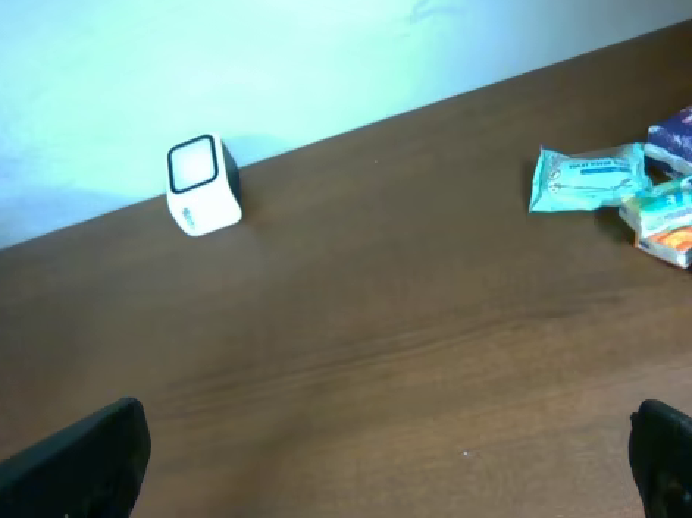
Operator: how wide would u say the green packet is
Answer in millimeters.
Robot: 59mm
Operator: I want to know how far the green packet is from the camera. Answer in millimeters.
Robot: 499mm
